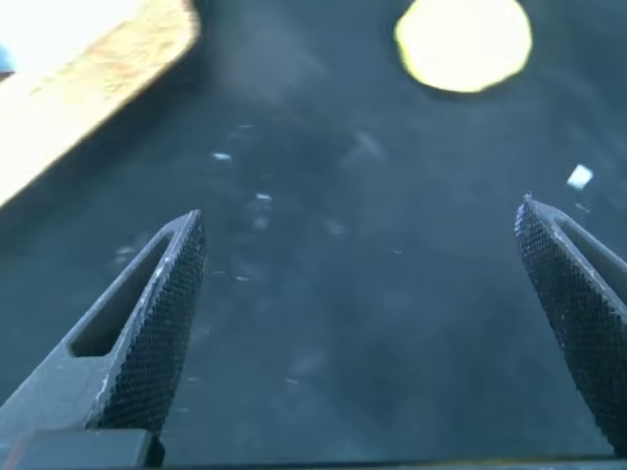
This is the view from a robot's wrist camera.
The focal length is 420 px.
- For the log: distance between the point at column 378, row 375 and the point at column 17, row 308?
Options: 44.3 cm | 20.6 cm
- 20.6 cm
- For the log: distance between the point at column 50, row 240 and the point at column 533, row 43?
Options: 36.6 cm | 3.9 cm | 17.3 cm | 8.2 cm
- 36.6 cm
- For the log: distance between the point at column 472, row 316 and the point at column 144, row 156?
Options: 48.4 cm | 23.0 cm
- 23.0 cm
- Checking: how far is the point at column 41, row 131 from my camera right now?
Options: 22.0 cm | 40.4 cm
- 22.0 cm
